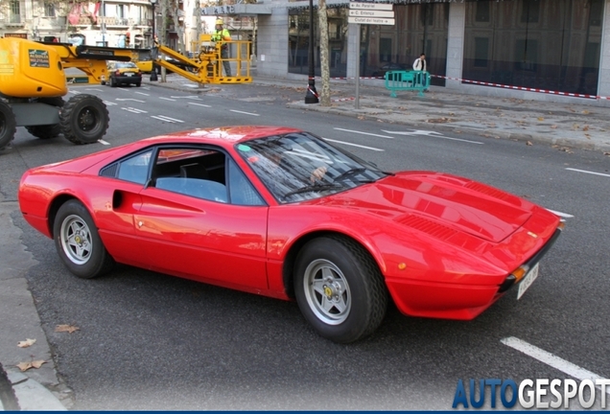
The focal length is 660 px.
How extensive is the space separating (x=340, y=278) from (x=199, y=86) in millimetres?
30137

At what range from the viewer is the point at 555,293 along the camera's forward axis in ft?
16.5

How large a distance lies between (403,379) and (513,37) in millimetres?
24750

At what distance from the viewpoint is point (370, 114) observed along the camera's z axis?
19891 millimetres

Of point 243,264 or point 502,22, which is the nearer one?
point 243,264

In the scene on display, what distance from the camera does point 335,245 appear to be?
13.3 feet

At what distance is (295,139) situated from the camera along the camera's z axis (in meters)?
5.36

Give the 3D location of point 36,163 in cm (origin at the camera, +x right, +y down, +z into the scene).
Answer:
(-491, -80, 1202)

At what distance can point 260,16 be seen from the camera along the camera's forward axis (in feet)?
137

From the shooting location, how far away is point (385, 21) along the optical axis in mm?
19625

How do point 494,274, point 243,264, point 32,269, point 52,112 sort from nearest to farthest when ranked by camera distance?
point 494,274 → point 243,264 → point 32,269 → point 52,112

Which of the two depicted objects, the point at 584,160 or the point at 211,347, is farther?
the point at 584,160

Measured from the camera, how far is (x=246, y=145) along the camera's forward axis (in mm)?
4926

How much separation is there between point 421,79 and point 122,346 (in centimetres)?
2362

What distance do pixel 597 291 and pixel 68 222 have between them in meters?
4.35

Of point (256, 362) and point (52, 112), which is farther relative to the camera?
point (52, 112)

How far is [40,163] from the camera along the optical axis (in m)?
12.0

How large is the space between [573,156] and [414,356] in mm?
9826

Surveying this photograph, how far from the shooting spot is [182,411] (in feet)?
11.5

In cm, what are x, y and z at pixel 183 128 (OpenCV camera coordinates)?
(-307, -198, 1659)

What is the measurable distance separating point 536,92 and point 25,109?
59.8ft

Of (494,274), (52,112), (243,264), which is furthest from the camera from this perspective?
(52,112)

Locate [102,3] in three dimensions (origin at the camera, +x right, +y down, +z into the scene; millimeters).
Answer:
(-23149, -23258, 74938)
